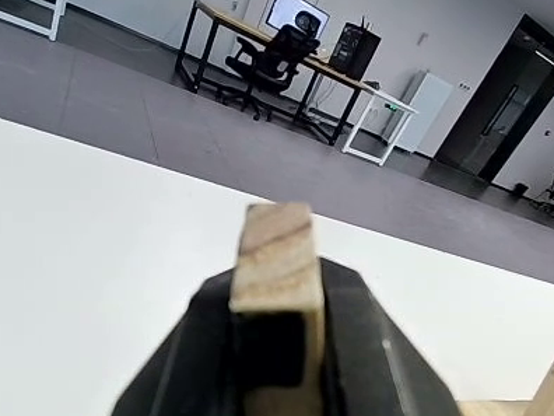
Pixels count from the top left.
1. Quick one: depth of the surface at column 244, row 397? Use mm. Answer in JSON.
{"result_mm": 65}
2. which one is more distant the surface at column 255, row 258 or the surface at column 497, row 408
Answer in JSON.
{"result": "surface at column 497, row 408"}
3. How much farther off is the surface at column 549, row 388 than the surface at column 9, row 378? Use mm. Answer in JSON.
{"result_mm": 63}
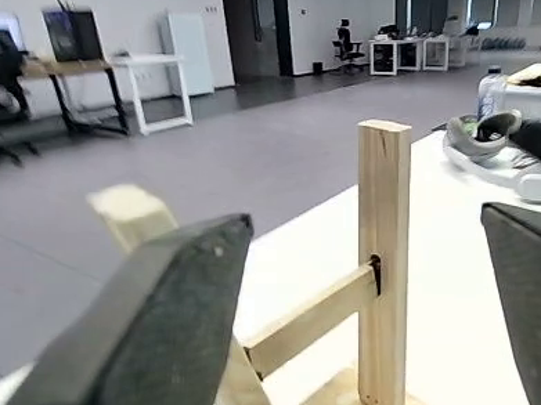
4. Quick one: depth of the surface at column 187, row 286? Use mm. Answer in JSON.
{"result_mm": 72}
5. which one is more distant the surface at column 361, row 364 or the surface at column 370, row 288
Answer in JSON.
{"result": "surface at column 361, row 364"}
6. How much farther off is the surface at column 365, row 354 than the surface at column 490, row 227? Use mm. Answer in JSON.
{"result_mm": 157}
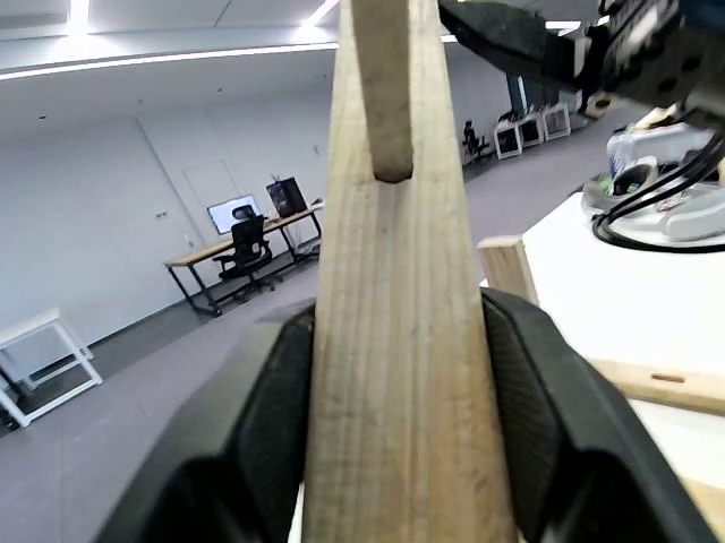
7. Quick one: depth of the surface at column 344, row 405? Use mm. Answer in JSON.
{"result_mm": 73}
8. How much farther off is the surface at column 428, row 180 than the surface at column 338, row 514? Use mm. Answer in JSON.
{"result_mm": 26}
